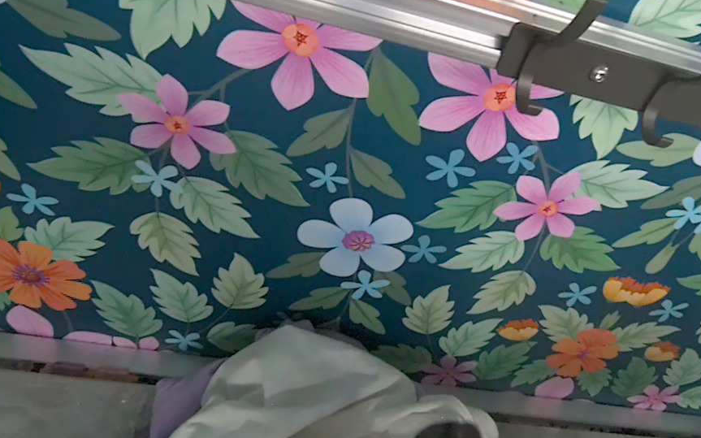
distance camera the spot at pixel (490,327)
51.5 cm.
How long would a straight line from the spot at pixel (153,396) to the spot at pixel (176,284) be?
10.3 cm.
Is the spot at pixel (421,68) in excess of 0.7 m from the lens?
No.
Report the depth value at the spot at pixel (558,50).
24.8 cm.
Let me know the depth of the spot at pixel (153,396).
53.5 cm.
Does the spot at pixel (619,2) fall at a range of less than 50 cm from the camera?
Yes.
